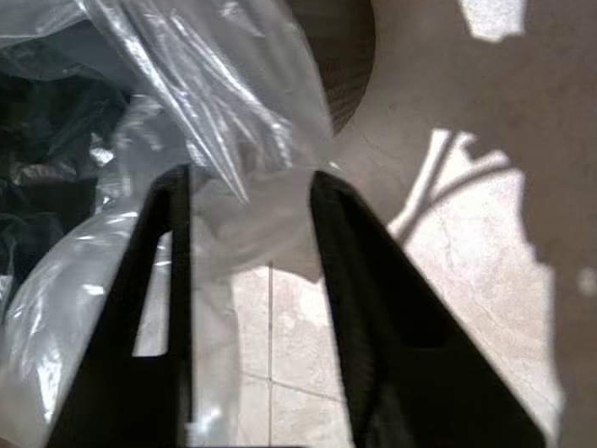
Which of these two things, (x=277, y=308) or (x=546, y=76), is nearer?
(x=546, y=76)

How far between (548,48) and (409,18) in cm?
8.9

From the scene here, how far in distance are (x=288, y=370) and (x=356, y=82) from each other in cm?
27.6

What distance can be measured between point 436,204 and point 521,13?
0.457 ft

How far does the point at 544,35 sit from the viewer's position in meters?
0.37

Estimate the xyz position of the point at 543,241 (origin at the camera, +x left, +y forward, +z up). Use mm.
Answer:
(-167, 408, -12)

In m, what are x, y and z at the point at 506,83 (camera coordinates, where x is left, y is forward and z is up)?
(-0.136, 0.384, 0.094)

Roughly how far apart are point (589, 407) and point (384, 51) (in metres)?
0.30

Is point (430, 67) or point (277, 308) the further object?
point (277, 308)

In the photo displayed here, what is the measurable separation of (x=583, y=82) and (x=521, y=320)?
17.3 centimetres

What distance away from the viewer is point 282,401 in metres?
0.54

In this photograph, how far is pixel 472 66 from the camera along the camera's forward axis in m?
0.39

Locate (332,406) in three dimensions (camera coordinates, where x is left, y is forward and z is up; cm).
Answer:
(-2.8, 51.8, -16.8)

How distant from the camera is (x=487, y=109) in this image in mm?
393

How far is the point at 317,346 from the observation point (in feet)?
1.65

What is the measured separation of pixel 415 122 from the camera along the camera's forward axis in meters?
0.41

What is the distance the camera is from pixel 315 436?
539 mm

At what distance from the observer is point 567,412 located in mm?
442

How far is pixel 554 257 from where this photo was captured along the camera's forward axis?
0.41m

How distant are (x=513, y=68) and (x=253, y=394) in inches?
14.54
